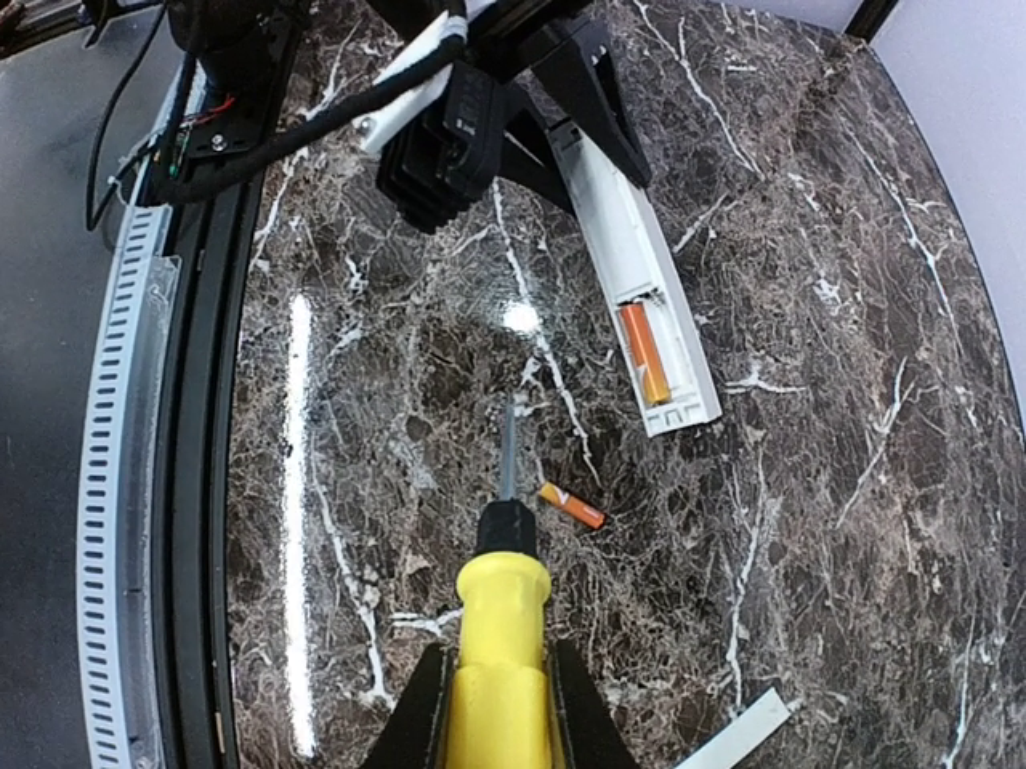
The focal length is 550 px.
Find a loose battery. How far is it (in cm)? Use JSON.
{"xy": [571, 505], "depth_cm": 32.8}
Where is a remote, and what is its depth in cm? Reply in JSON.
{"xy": [635, 257], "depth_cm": 22.1}
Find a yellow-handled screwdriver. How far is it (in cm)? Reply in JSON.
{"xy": [500, 641], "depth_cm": 8.5}
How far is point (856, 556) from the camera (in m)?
0.33
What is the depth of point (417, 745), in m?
0.06
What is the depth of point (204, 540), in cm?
31.8
